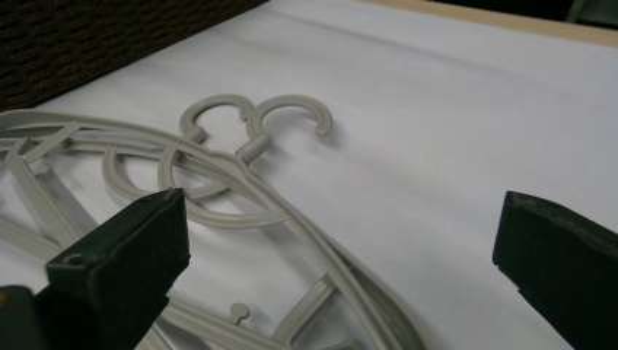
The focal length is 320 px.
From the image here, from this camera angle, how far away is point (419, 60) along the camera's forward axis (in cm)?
32.4

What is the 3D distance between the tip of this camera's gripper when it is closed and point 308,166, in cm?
12.3

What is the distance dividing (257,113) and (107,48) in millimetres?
221

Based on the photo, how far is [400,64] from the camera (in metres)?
0.32

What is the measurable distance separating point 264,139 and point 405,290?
0.455 ft

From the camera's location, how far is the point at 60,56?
324 mm

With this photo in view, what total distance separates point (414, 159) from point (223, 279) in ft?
0.50

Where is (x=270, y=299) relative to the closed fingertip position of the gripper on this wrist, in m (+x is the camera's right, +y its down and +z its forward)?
(-0.029, 0.061, 0.058)

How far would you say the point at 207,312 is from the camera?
165 millimetres

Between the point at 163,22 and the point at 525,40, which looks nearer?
the point at 525,40

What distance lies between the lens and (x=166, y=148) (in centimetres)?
23.9

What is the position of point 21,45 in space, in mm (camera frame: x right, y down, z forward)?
(-273, -122, 299)

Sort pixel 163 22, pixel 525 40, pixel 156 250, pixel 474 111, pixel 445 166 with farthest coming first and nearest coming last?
pixel 163 22 → pixel 525 40 → pixel 474 111 → pixel 445 166 → pixel 156 250

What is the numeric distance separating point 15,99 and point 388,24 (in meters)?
0.41

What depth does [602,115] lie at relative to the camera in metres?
0.24

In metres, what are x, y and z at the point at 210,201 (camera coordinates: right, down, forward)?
(-0.068, 0.019, 0.219)

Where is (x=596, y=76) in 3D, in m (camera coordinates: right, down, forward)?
(0.254, -0.087, 0.278)

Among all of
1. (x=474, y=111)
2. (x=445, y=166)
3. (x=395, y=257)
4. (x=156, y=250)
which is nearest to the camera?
(x=156, y=250)

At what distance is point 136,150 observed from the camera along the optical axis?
0.842 feet

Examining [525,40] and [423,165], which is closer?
[423,165]

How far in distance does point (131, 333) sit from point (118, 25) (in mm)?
388

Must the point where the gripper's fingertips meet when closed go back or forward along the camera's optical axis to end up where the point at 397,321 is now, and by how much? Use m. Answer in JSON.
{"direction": "forward", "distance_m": 0.039}

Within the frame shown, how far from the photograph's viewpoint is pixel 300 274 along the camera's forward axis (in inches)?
7.02

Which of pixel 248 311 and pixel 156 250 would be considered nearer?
pixel 156 250

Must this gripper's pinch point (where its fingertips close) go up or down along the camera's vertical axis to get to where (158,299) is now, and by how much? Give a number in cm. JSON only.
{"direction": "down", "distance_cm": 2.3}

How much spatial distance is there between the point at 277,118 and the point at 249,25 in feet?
0.73

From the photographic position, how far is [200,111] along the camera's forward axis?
0.29 metres
